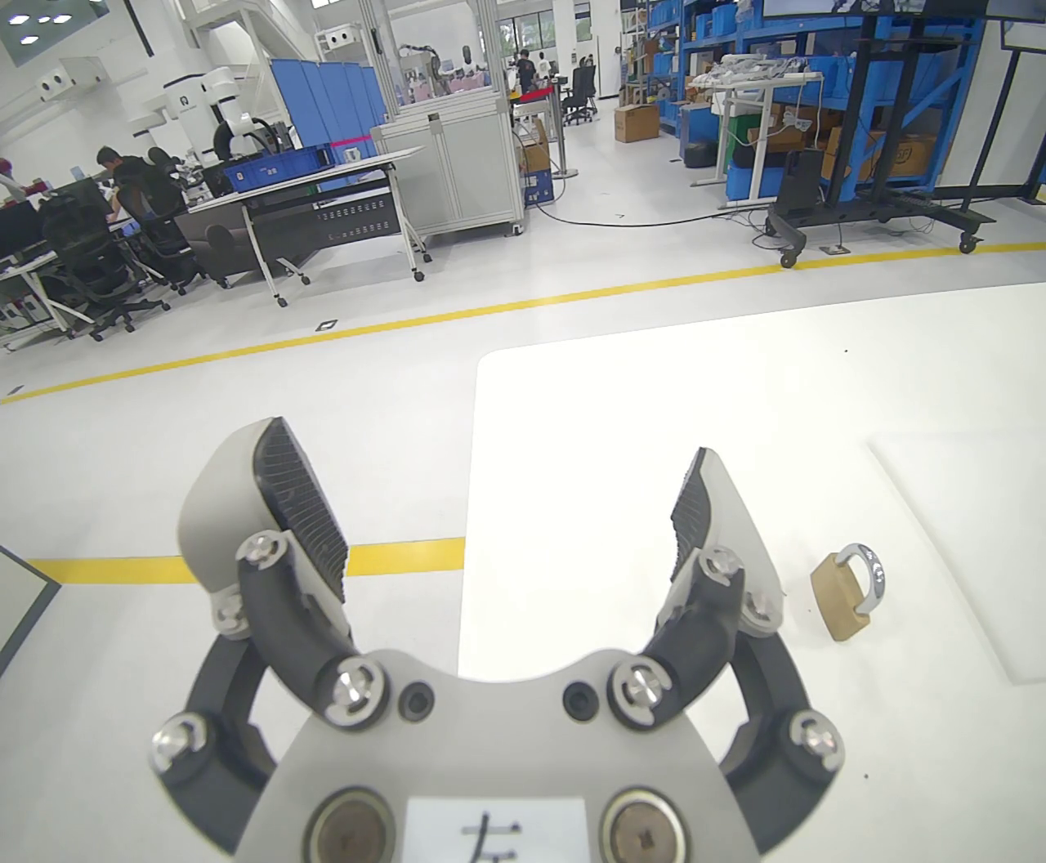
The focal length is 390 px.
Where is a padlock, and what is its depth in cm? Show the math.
Pixel: (844, 606)
Edges: (834, 554), (868, 624)
Span in the image = sqrt((868 - 834)**2 + (624 - 554)**2) = 78 px
Actual span ~ 4.2 cm
Depth = focal length * actual span / span in the image = 390 * 4.2 / 78 = 21.0 cm
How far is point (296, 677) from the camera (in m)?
0.06
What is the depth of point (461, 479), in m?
1.28
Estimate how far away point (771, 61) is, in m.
2.03
